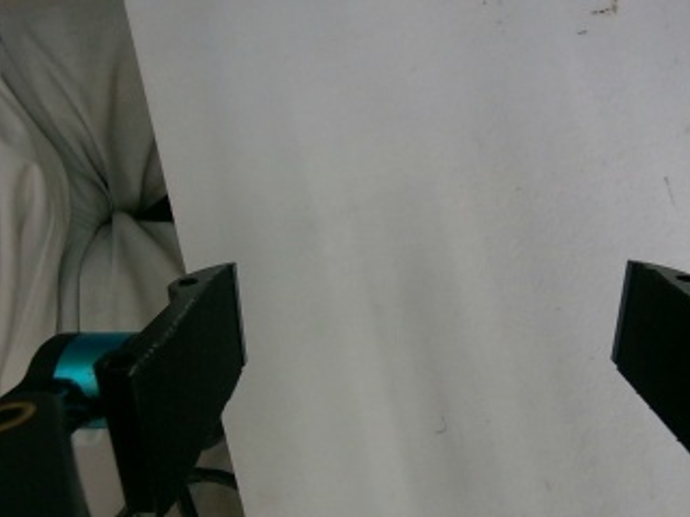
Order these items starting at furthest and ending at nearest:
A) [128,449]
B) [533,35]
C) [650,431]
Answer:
[533,35] → [650,431] → [128,449]

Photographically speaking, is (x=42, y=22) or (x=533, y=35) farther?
(x=42, y=22)

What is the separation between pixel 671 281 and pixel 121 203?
0.442 m

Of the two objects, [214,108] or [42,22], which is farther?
[42,22]

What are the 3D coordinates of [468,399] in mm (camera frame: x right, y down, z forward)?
(59, 67, 217)

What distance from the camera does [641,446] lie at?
204 mm

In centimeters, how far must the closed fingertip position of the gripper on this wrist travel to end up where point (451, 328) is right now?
11.8

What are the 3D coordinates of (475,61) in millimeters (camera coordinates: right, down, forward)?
(66, -100, 233)

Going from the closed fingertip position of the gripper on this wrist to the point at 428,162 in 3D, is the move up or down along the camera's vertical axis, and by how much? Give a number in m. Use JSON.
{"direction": "up", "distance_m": 0.054}

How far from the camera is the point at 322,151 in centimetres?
23.9

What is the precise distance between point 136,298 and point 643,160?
344 mm

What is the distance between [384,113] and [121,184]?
28.8cm

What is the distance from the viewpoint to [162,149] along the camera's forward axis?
251mm

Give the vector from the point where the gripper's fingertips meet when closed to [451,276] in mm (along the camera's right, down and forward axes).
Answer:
(35, 2, 112)

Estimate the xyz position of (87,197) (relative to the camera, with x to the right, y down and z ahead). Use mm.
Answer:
(-214, -51, 405)

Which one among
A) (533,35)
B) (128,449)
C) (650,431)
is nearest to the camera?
(128,449)

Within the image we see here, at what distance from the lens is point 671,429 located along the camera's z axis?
81 mm

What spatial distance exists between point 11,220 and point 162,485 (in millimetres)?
335

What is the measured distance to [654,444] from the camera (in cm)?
20.4

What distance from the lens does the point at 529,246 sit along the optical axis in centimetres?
22.0

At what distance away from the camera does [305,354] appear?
0.230 metres

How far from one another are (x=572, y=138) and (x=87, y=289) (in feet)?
1.144

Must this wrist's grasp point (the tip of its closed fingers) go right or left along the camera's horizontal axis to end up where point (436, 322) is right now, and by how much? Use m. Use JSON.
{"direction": "right", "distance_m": 0.027}

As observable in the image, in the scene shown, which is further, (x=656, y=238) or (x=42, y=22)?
(x=42, y=22)

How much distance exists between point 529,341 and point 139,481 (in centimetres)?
18.9

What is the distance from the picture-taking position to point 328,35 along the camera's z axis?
245mm

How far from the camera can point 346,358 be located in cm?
22.7
